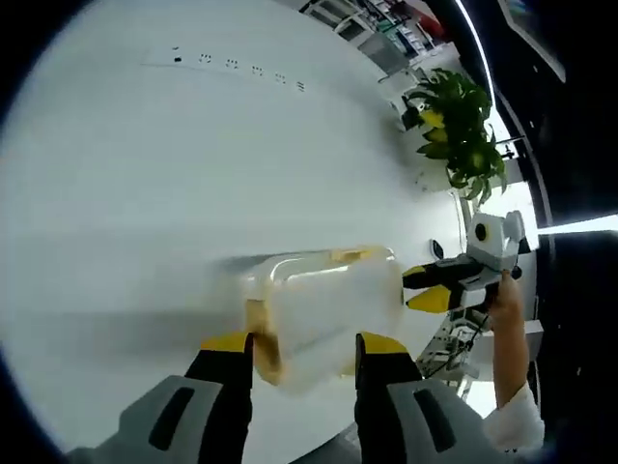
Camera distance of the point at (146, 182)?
135 millimetres
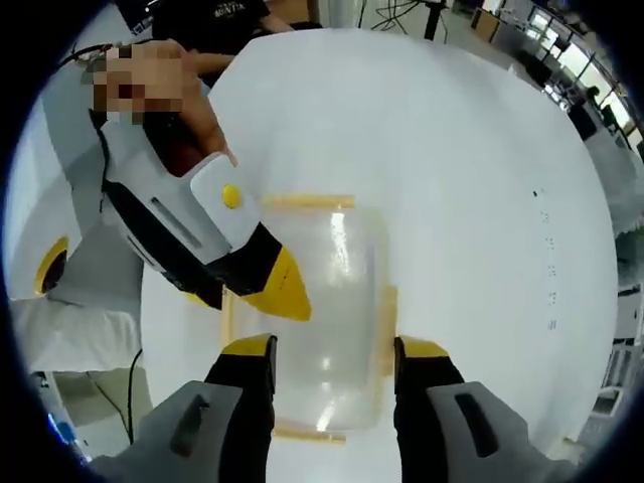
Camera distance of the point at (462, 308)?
189 millimetres
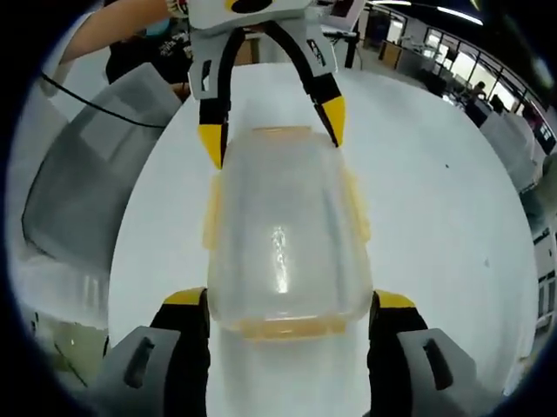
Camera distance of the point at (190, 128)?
295 millimetres
